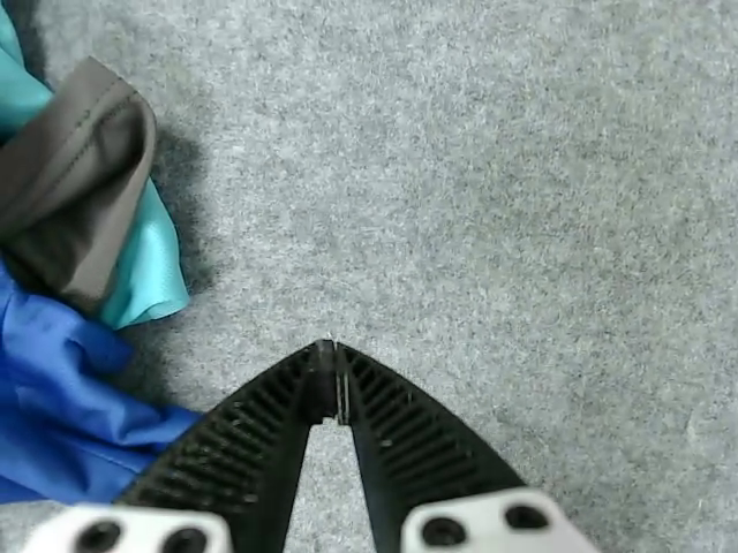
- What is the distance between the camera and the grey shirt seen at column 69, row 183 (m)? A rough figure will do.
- 0.18 meters.
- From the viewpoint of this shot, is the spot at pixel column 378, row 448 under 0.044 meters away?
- No.
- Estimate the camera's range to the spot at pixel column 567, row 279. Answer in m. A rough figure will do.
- 0.21 meters.
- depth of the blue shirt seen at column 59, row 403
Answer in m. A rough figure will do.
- 0.18 meters.
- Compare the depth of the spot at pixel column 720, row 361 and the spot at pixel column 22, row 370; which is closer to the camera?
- The spot at pixel column 22, row 370.
